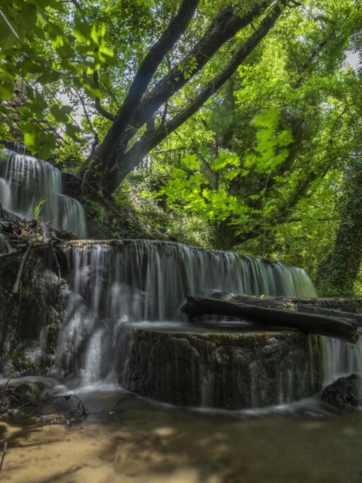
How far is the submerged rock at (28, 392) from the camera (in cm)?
328.5
